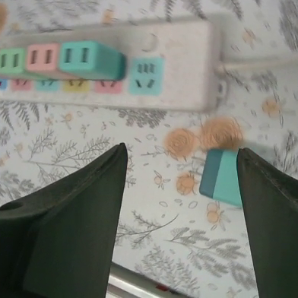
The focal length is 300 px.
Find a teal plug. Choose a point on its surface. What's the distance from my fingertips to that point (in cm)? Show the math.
Where the fingertips would meet: pixel (181, 152), depth ≈ 14.9 cm
Teal plug: pixel (220, 178), depth ≈ 24.1 cm
Ahead = object depth − fingertip depth = 24.1 − 14.9 = 9.2 cm
Right of the fingertips ≈ 3.0 cm
Down from the fingertips ≈ 3.2 cm
Total distance = √(ahead² + right² + down²) = √(9.2² + 3.0² + 3.2²) = 10.2 cm
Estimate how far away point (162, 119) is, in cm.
29.7
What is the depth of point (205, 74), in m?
0.25
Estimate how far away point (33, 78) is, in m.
0.32
